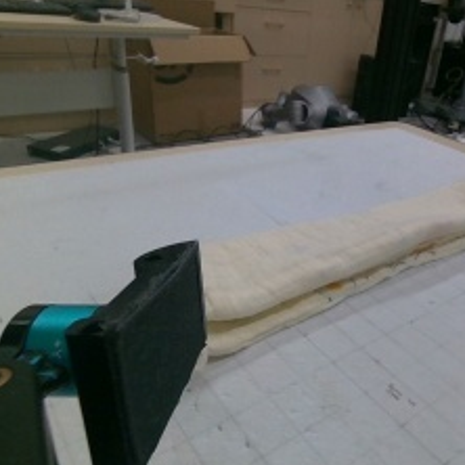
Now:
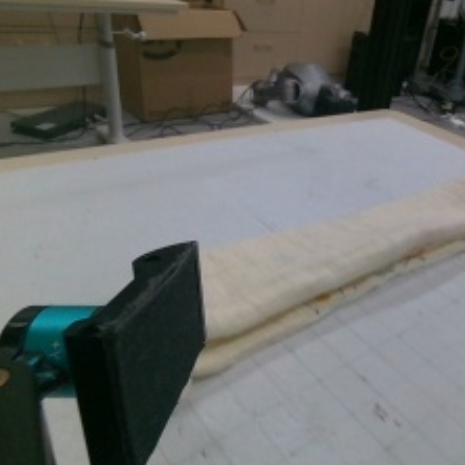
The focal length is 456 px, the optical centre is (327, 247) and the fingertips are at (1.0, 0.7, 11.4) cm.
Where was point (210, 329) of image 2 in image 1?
[226, 311]
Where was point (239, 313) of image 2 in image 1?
[254, 296]
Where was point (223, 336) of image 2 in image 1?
[238, 318]
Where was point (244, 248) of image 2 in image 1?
[257, 239]
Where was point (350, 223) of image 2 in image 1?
[361, 218]
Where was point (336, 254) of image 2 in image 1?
[348, 244]
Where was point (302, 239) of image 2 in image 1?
[314, 232]
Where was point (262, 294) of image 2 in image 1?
[276, 279]
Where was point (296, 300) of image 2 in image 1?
[309, 286]
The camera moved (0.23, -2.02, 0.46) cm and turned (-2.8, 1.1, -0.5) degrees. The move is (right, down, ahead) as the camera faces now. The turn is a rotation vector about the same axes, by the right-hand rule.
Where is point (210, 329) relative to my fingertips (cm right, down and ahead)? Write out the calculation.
Same point in image 1: (226, 311)
Lens distortion: small
Corrected for the turn = (226, 311) rotated by (2.8, -1.1, 0.5) degrees = (217, 288)
Disparity in y = 288 − 329 = -41 px
Pixels from centre = 288 − 247 = 41 px
Depth = (focal length × move down − pixels from centre × move ahead) ÷ disparity = (456 × (-2.02) − 41 × 0.46) ÷ (-41) = (-921.12 − 18.86) ÷ (-41) = -939.98 ÷ (-41) = 22.9 cm
Right of the camera = (x − centre x) × depth ÷ focal length = (210 − 327) × 22.9 ÷ 456 = -5.9 cm
Down from the camera = (y − centre y) × depth ÷ focal length = (329 − 247) × 22.9 ÷ 456 = 4.1 cm
From the fingertips = (right, down, depth) − fingertips = (-5.9, 4.1, 22.9) − (1.0, 0.7, 11.4) = (-6.9, 3.4, 11.5) cm
Between the fingers? no
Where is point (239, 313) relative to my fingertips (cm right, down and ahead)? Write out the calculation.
Same point in image 1: (254, 296)
Lens distortion: small
Corrected for the turn = (254, 296) rotated by (2.8, -1.1, 0.5) degrees = (245, 273)
Disparity in y = 273 − 313 = -40 px
Pixels from centre = 273 − 247 = 26 px
Depth = (focal length × move down − pixels from centre × move ahead) ÷ disparity = (456 × (-2.02) − 26 × 0.46) ÷ (-40) = (-921.12 − 11.96) ÷ (-40) = -933.08 ÷ (-40) = 23.3 cm
Right of the camera = (x − centre x) × depth ÷ focal length = (239 − 327) × 23.3 ÷ 456 = -4.5 cm
Down from the camera = (y − centre y) × depth ÷ focal length = (313 − 247) × 23.3 ÷ 456 = 3.4 cm
From the fingertips = (right, down, depth) − fingertips = (-4.5, 3.4, 23.3) − (1.0, 0.7, 11.4) = (-5.5, 2.7, 11.9) cm
Between the fingers? no
